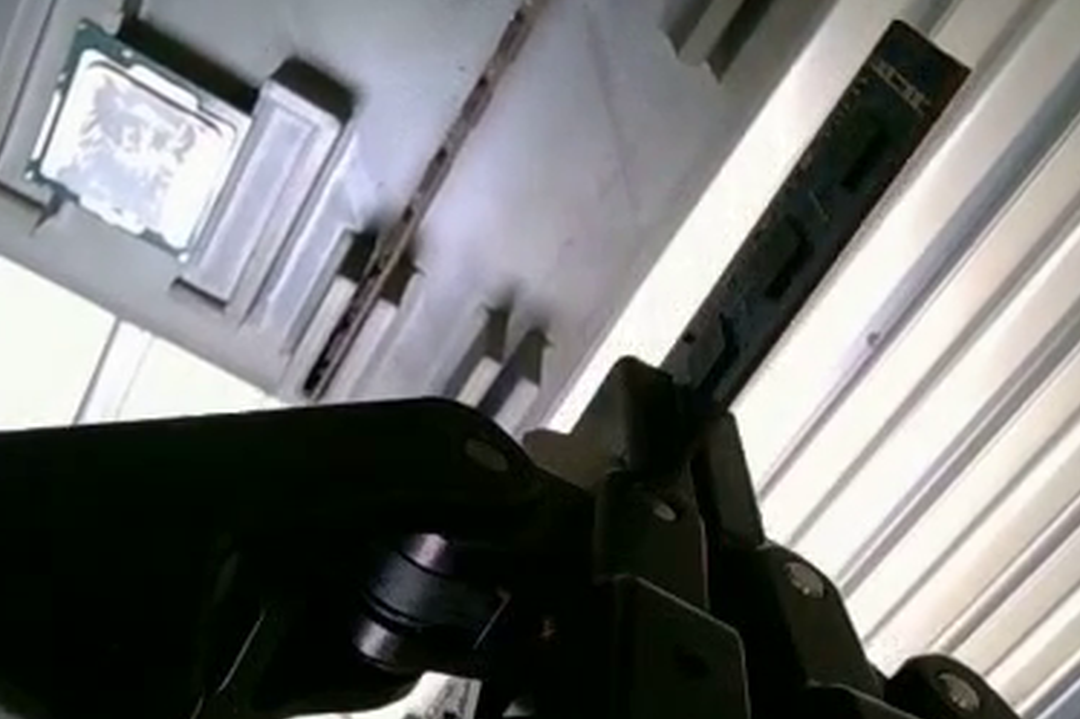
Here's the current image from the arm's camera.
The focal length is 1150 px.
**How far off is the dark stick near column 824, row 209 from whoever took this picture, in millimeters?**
About 135 millimeters

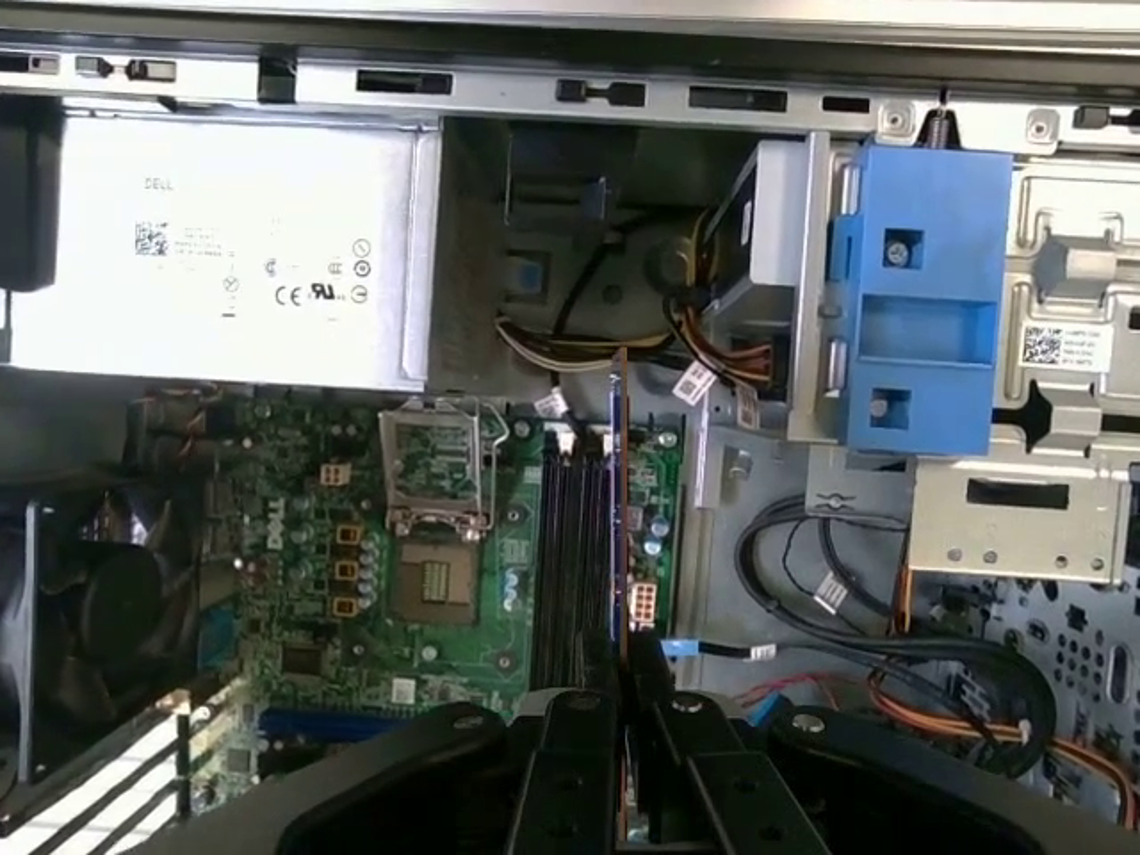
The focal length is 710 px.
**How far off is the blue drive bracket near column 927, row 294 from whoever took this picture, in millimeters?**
About 188 millimeters

